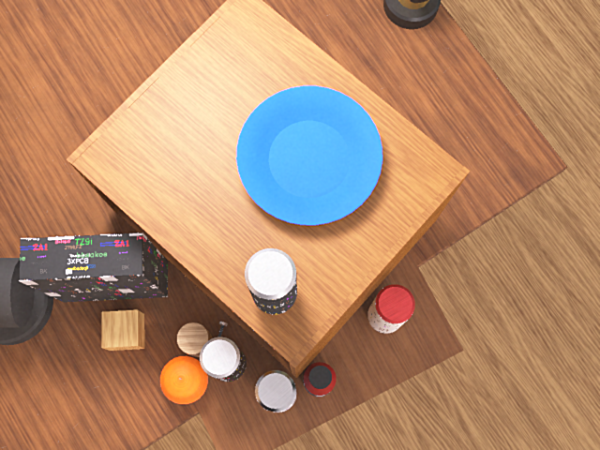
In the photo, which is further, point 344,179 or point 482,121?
point 482,121

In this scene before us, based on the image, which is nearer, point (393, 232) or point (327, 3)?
point (393, 232)

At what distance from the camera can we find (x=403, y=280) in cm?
121.1

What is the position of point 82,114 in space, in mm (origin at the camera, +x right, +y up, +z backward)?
(-345, 174, -1273)

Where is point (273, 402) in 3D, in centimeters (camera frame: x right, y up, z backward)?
(-3.4, -22.9, -103.9)

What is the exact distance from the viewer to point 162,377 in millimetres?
1129

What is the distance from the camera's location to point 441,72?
128.8 cm

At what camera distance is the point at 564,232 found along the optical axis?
2115 mm

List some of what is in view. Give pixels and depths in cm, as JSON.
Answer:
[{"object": "plate", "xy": [309, 155], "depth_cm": 98.4}]

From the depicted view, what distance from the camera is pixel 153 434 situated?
1160 millimetres

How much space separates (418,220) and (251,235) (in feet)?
0.66

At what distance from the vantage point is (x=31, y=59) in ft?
4.25

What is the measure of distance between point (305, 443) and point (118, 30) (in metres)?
1.14

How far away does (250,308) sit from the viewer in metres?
0.94

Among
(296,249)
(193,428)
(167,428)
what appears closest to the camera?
(296,249)

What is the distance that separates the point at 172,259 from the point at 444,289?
1046mm

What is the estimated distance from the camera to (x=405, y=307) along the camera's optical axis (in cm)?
106.7

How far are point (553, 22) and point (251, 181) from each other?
5.211 feet
